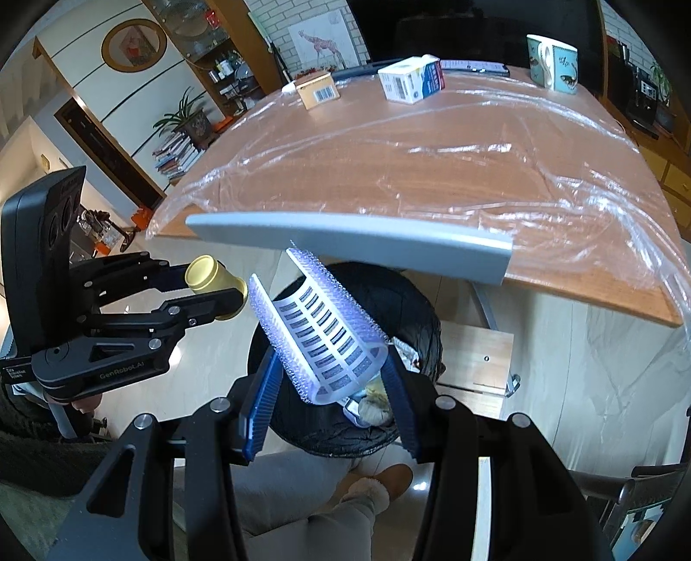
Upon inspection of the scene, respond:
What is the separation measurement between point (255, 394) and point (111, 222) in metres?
3.823

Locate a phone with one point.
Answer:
(473, 66)

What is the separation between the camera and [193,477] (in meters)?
0.046

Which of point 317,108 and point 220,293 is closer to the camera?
point 220,293

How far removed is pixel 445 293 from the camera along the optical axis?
3.079 feet

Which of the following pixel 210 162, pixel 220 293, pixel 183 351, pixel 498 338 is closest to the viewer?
pixel 220 293

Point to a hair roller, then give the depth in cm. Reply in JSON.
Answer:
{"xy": [321, 337], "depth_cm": 11.1}

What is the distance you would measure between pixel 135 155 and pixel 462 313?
203.8 centimetres

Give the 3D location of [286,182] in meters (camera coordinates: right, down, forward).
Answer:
(-0.045, -0.107, 0.246)

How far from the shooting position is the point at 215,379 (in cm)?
116.9

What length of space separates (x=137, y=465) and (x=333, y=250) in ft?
0.558

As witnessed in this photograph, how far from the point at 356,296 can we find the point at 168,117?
6.198 feet

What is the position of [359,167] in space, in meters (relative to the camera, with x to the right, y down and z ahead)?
(0.024, -0.108, 0.216)

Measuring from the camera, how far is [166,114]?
4.133 feet

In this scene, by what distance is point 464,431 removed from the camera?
0.199 feet

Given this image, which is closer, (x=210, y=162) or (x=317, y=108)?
(x=317, y=108)

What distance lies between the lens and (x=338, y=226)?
0.163 metres

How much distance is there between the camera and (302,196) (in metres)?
0.223

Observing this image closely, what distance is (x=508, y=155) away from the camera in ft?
0.538

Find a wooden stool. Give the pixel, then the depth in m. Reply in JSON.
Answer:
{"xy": [475, 358], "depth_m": 0.439}
